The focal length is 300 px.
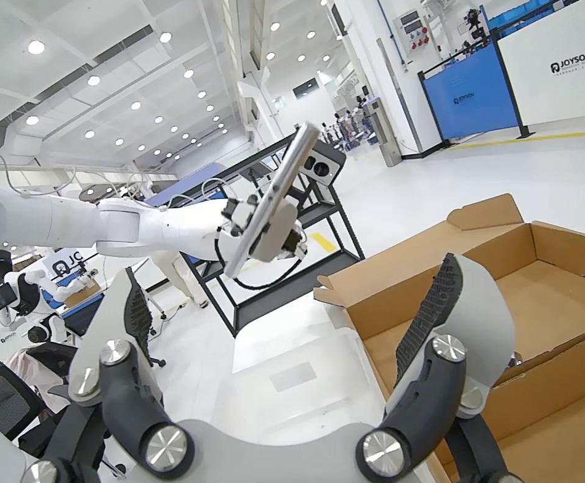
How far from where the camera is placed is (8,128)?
14.676 ft

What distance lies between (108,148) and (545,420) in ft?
23.12

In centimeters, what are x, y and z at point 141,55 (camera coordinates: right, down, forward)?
(-235.8, -286.9, 458.7)

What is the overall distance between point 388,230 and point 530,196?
107.5 cm

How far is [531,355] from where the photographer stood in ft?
1.08

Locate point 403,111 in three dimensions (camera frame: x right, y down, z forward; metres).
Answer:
(1.455, -1.737, 4.048)

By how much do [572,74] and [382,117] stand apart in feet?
7.62

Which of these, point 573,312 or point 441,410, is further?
point 573,312

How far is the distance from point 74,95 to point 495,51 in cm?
577.1

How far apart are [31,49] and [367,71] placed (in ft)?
13.92

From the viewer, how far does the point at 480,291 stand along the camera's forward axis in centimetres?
8.9

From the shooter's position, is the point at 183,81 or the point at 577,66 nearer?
the point at 577,66

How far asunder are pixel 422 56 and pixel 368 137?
1720mm

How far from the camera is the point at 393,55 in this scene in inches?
148.64

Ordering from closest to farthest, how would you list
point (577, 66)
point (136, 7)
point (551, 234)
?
1. point (551, 234)
2. point (577, 66)
3. point (136, 7)

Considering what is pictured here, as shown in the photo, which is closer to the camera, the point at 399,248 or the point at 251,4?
the point at 399,248

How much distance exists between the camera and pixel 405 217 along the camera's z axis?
283.0cm

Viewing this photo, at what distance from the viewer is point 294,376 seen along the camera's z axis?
15.22 inches

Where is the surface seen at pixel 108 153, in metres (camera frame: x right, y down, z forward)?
(-3.654, -1.715, 5.832)

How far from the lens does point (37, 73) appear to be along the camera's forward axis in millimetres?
3865

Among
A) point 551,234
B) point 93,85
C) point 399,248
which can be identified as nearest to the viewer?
point 551,234

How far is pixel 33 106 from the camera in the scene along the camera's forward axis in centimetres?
456.0

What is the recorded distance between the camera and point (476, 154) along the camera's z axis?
3.49 metres
